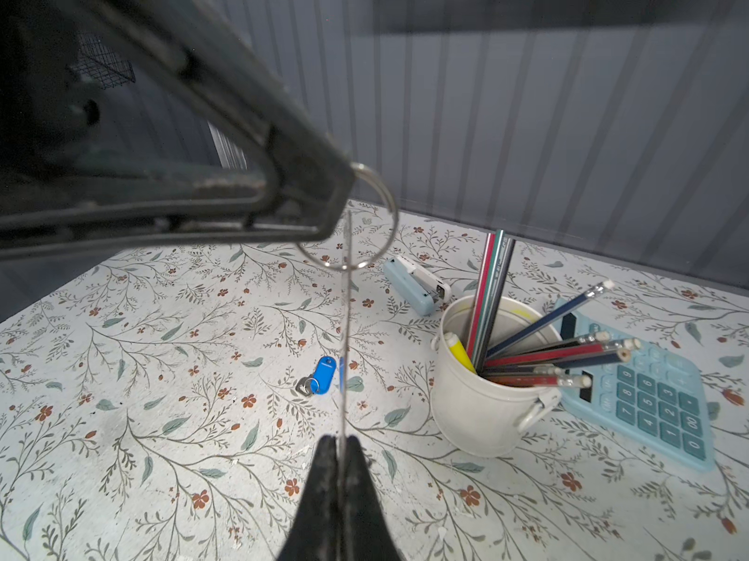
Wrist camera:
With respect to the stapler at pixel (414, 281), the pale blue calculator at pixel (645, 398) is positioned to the right in the frame.
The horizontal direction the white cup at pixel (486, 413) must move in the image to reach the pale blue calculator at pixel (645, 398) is right.
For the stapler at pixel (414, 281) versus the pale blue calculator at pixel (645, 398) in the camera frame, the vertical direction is up.
